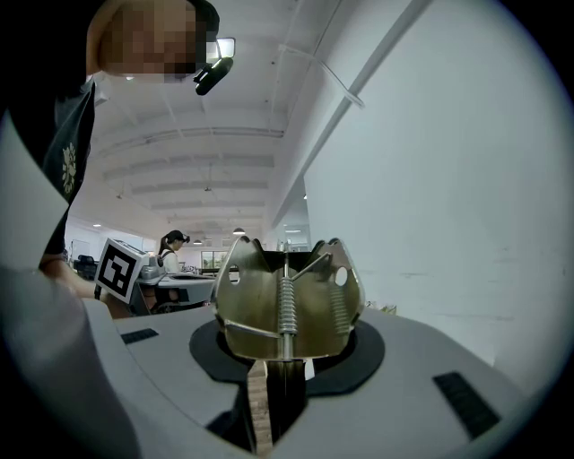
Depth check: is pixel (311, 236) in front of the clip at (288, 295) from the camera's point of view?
no

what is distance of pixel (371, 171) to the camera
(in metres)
Approximately 0.649 metres.

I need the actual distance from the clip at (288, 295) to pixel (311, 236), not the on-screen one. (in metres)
Close to 1.361 metres.

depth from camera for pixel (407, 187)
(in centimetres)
About 45.9 centimetres from the camera.

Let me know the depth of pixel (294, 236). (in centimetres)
539.3 centimetres or so.

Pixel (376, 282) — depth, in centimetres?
Depth: 62.0 centimetres.

